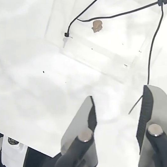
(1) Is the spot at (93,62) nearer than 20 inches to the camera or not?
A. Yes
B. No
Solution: A. Yes
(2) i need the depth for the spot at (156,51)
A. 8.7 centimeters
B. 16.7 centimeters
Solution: B. 16.7 centimeters
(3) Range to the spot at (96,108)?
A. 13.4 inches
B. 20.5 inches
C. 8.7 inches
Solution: C. 8.7 inches
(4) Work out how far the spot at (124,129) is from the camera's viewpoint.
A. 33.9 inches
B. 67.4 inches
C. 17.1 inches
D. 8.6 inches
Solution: D. 8.6 inches
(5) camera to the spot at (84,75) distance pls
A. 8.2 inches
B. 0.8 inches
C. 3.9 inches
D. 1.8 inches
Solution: A. 8.2 inches
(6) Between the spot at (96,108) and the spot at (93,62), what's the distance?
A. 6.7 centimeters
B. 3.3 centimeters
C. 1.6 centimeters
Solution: A. 6.7 centimeters
